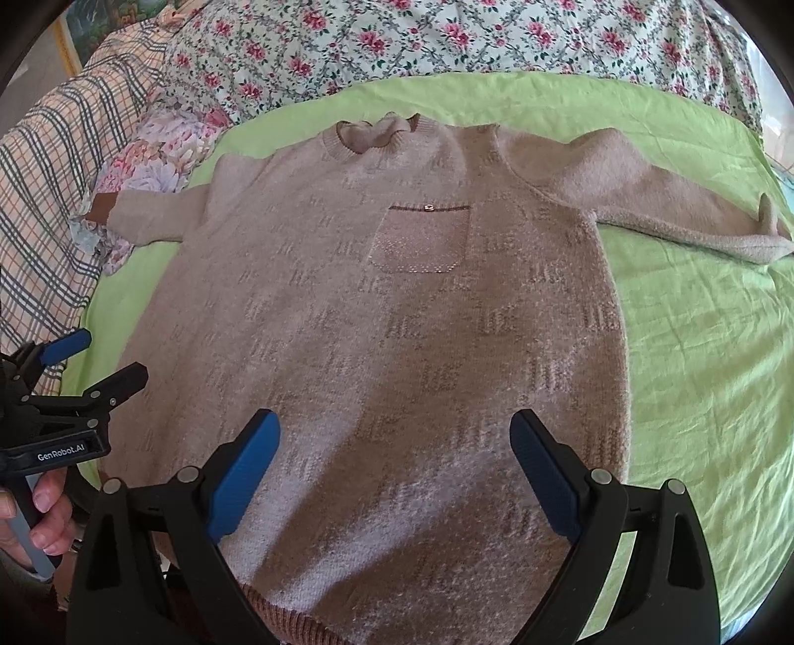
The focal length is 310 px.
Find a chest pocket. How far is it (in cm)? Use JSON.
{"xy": [422, 243], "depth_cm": 24.3}
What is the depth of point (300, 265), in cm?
25.9
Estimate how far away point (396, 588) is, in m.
0.106
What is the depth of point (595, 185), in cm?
21.2
